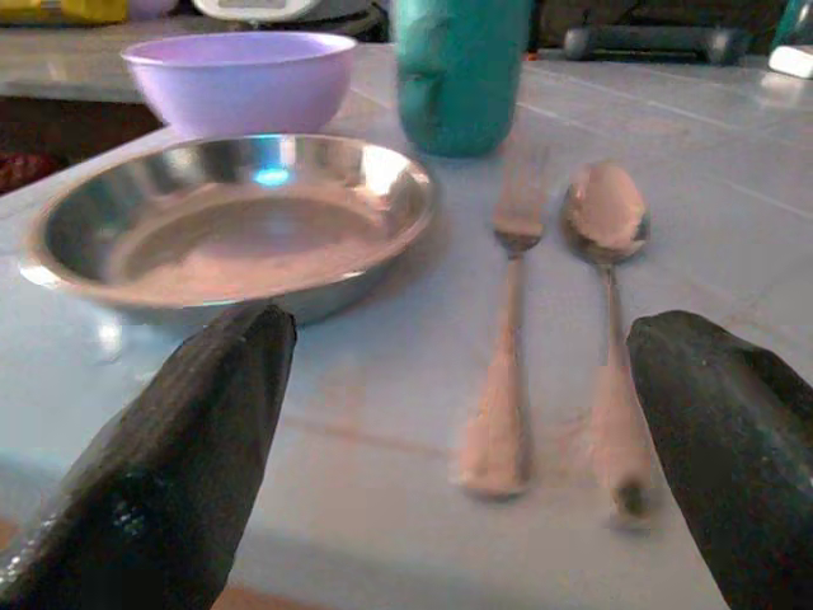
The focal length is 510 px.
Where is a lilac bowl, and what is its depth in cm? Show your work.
Location: (241, 83)
Edges: (140, 89), (348, 78)
Apparent size = sqrt((348 - 140)^2 + (89 - 78)^2) = 208 px
True size ≈ 12.3 cm
Distance from the camera = focal length * true size / apparent size = 510 * 12.3 / 208 = 30.2 cm
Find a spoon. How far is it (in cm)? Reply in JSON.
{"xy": [605, 216], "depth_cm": 23.6}
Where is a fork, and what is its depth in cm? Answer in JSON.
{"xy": [492, 469], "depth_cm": 13.1}
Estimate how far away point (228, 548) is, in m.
0.07
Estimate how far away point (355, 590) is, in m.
0.11
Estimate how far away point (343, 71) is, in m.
0.32
